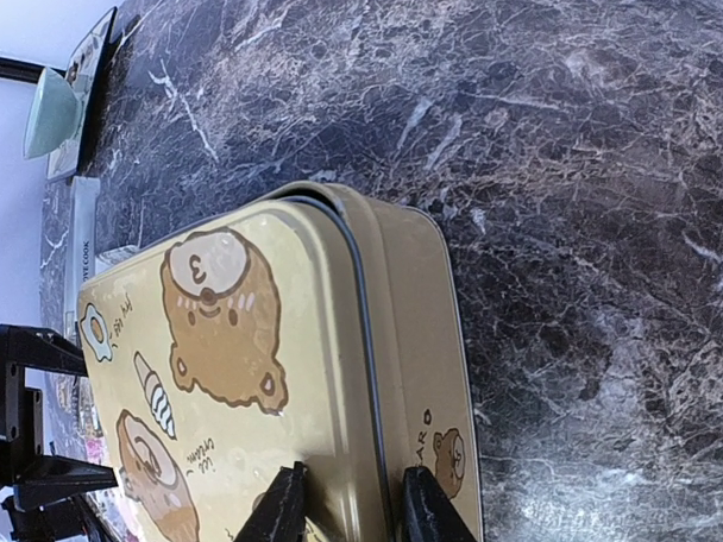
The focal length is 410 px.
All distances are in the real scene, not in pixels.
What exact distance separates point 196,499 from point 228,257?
98mm

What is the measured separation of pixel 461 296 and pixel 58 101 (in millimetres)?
490

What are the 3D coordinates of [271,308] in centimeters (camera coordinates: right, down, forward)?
(-2.1, 0.9, 9.6)

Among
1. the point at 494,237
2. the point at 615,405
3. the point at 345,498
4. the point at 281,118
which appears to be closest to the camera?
the point at 345,498

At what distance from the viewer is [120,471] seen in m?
0.18

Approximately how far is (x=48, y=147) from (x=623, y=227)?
551 mm

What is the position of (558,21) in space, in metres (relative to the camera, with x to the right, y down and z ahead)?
(0.071, -0.089, 0.116)

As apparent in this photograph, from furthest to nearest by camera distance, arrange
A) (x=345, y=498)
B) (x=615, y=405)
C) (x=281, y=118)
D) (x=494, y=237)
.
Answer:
1. (x=281, y=118)
2. (x=494, y=237)
3. (x=615, y=405)
4. (x=345, y=498)

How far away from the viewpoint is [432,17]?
145 mm

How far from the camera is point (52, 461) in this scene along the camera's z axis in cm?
20.2

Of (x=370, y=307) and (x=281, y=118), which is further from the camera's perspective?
(x=281, y=118)

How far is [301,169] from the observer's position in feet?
0.61

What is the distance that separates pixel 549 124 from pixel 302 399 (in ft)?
0.37

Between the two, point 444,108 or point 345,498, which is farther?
point 444,108

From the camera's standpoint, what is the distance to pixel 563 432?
11.6 centimetres

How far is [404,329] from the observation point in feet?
0.33

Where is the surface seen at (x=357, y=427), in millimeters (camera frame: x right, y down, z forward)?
(-1, 34, 85)

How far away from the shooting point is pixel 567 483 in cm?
11.3

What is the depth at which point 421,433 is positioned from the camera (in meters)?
0.10

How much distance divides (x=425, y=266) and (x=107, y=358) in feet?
0.51

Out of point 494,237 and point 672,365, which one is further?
point 494,237

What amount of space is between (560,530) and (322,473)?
0.10 metres

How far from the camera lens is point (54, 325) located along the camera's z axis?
48.8cm
